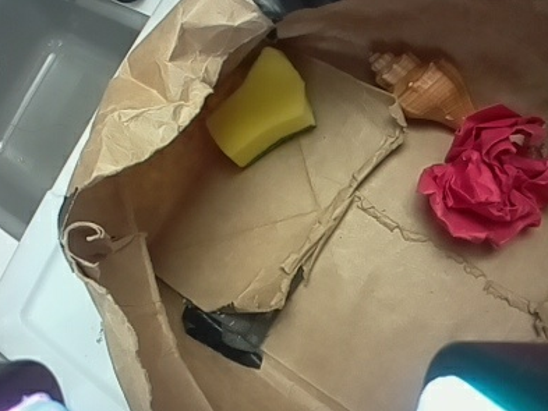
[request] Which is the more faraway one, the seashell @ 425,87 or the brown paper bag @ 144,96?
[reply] The seashell.
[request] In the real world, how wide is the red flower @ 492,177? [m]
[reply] I'd put it at 0.054m.
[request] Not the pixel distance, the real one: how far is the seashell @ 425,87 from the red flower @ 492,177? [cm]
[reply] It's about 5.8cm.
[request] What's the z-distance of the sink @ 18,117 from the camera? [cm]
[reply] Close to 42.6cm.
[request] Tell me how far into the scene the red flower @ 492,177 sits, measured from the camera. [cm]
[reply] Roughly 18.4cm.
